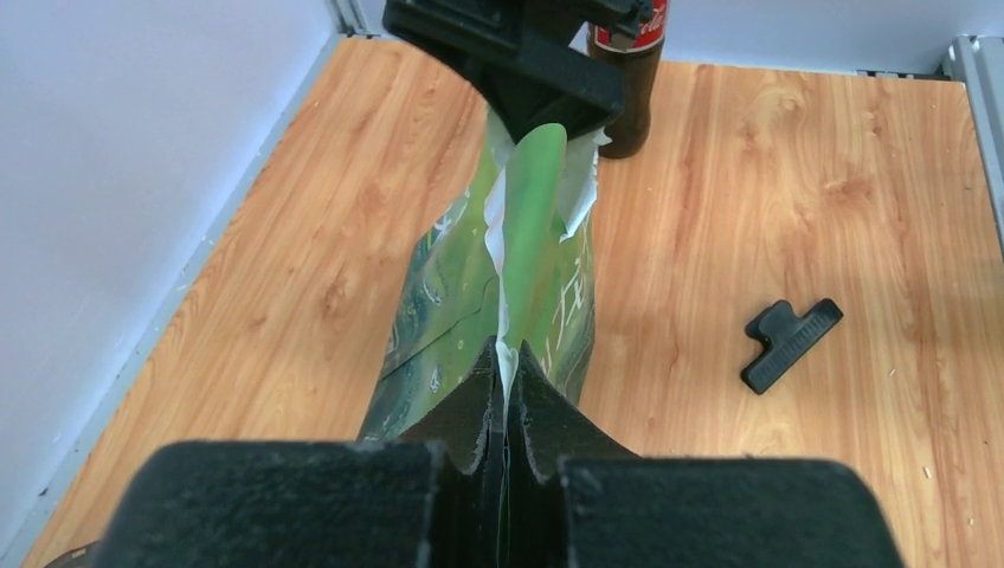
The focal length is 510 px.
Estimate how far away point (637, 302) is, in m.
0.436
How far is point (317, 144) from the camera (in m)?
0.571
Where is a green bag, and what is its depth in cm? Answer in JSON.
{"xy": [534, 200], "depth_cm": 13.0}
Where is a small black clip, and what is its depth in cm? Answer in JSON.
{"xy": [785, 331], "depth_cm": 39.6}
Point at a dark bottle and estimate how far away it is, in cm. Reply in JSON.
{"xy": [632, 135], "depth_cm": 49.1}
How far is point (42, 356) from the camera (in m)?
0.410
